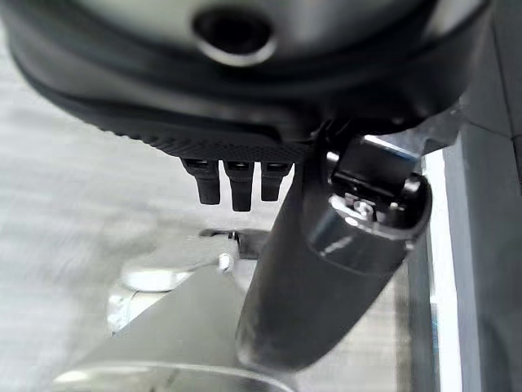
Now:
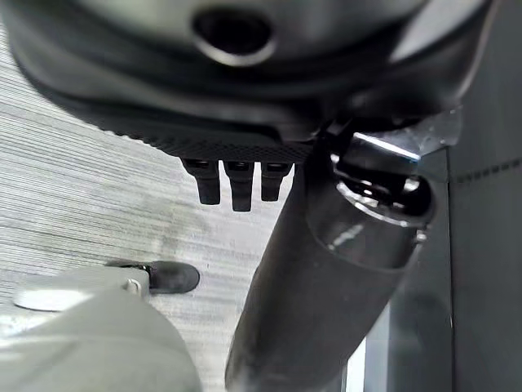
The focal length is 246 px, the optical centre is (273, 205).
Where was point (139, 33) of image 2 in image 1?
on the gripper
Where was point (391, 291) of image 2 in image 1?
on the gripper
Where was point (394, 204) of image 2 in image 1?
on the gripper
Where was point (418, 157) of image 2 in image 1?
on the gripper
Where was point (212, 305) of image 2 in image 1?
hidden
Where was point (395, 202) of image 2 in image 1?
on the gripper
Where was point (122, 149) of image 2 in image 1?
hidden
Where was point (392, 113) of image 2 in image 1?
on the gripper
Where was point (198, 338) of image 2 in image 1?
hidden
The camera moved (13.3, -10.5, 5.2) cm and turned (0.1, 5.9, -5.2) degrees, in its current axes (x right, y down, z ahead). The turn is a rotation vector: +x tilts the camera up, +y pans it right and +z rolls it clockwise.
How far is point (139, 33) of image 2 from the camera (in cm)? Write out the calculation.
In image 1: it moves with the camera, so can't triangulate
Estimated depth ≈ 4.3 cm
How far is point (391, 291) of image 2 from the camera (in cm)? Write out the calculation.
In image 1: it moves with the camera, so can't triangulate
Estimated depth ≈ 7.1 cm
